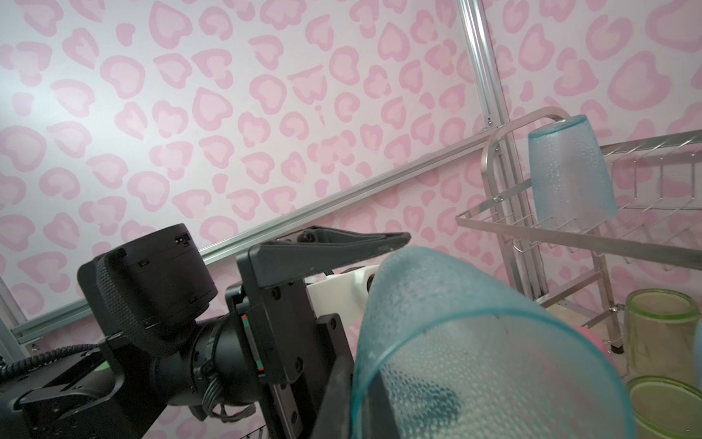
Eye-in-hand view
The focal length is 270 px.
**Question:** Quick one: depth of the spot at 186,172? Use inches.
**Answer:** approx. 20.5 inches

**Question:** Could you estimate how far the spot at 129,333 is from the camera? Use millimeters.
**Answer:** approx. 162 millimeters

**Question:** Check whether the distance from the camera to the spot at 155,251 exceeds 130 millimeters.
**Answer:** yep

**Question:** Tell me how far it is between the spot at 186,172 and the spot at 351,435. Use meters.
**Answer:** approx. 0.574 meters

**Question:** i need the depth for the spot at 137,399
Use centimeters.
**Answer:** approx. 17.2 centimeters

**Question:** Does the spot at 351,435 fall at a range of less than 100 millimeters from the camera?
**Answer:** yep

